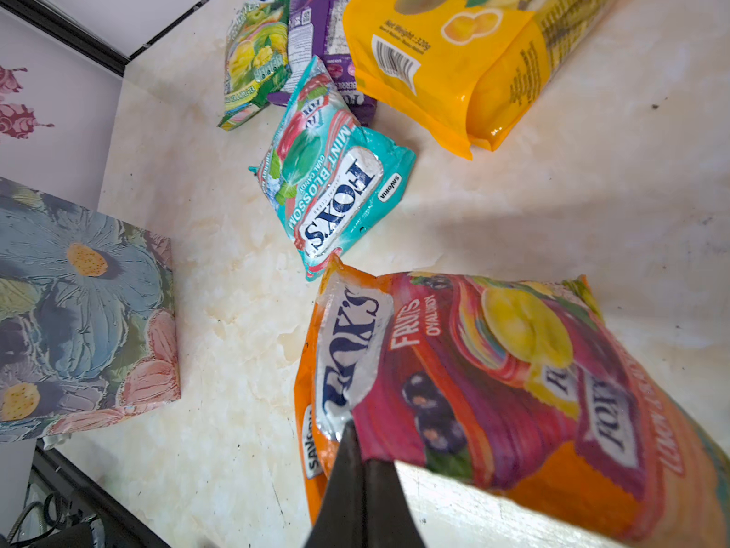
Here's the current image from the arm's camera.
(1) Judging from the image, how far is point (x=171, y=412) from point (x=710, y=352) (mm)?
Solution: around 478mm
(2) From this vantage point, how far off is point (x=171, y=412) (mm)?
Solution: around 380mm
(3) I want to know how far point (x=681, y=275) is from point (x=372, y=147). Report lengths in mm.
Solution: around 198mm
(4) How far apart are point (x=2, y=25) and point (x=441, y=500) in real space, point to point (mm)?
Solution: around 946mm
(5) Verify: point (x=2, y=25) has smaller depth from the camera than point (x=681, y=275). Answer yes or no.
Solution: no
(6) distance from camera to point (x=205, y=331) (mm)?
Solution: around 367mm
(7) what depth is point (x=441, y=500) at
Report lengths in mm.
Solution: around 208mm
